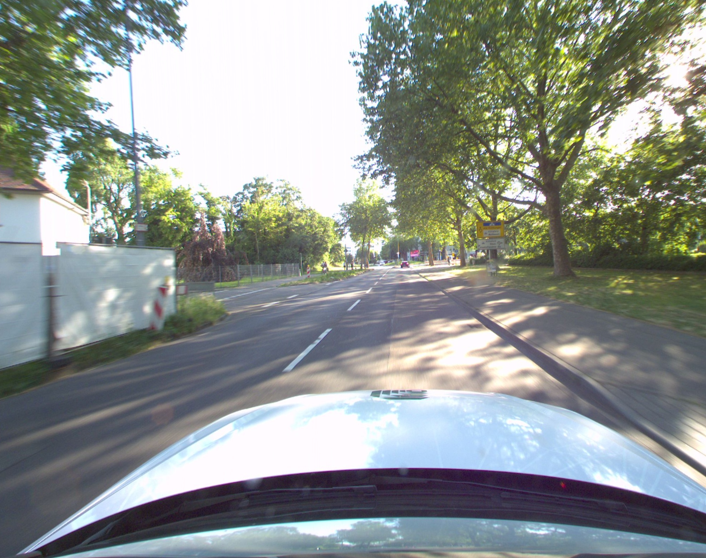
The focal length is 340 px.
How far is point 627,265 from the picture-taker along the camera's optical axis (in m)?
22.1

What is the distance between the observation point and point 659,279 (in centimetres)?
1508

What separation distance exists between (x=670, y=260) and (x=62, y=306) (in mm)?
26604

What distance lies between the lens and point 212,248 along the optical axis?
35585mm

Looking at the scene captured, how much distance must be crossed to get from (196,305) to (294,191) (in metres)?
60.2

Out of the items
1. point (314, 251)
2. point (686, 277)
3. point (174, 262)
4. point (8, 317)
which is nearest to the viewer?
point (8, 317)

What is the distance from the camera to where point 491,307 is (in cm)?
982

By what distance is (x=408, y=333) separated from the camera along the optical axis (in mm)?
7112

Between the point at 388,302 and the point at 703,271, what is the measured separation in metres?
17.6

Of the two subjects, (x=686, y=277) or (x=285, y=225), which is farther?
(x=285, y=225)

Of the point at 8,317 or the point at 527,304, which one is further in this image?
the point at 527,304

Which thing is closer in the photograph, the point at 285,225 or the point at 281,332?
the point at 281,332

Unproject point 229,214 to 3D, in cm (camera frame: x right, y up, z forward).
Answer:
(-2168, 1159, 6458)

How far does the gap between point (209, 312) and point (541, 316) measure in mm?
9116

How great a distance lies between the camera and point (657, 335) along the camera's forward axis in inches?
209

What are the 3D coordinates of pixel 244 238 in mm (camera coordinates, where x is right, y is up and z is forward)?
(-18113, 6991, 61668)

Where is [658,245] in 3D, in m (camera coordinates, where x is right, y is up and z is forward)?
(23.58, 2.52, 23.84)

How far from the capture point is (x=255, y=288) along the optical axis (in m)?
24.5

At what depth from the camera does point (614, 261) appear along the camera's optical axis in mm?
23489

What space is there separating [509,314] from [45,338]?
8.95m

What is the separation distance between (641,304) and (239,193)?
65.1 metres

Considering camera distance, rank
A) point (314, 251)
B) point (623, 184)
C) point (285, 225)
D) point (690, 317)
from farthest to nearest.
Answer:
1. point (314, 251)
2. point (285, 225)
3. point (623, 184)
4. point (690, 317)

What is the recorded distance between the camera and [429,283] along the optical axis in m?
22.2
